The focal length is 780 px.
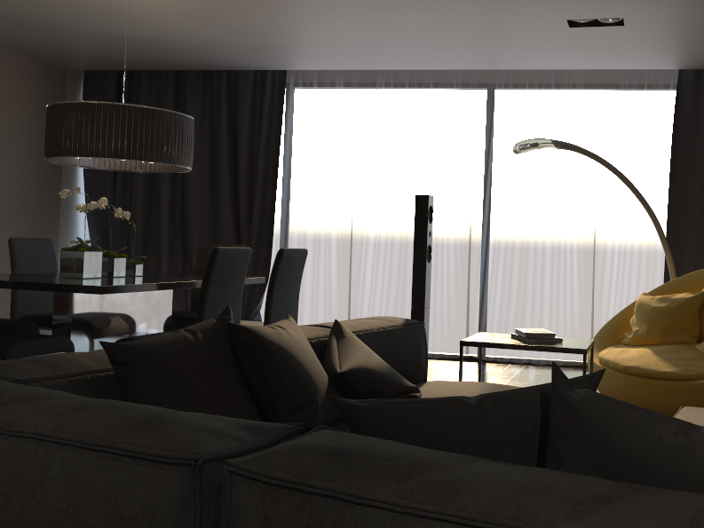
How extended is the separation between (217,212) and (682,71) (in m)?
4.26

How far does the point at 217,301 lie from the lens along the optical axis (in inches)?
160

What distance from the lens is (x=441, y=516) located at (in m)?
1.00

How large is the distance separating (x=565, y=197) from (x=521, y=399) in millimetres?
5642

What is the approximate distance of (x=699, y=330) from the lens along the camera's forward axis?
456cm

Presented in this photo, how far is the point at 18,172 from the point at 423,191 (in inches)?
135

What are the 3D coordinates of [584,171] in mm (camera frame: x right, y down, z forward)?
(2025, -804, 6607)

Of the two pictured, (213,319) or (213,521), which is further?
(213,319)

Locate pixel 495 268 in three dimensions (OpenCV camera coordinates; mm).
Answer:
(1272, 41, 6836)

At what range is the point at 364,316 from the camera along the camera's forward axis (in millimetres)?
7178

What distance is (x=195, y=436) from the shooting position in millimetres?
1299

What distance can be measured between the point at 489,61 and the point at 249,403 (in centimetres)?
452

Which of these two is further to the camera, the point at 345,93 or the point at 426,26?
the point at 345,93

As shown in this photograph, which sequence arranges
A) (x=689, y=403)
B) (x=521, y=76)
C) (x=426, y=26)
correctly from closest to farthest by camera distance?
(x=689, y=403), (x=426, y=26), (x=521, y=76)

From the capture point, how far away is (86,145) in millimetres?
4395

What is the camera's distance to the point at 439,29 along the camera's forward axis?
528 cm

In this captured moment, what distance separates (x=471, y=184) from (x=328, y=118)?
4.86 ft

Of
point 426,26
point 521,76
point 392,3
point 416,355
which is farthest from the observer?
point 521,76

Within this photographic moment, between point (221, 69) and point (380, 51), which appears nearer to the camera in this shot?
point (380, 51)

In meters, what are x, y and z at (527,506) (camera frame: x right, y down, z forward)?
(0.22, 0.31, 0.99)

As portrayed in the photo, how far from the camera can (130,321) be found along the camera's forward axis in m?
4.83

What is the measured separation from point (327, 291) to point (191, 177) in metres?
1.63

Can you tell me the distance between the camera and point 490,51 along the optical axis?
18.9ft
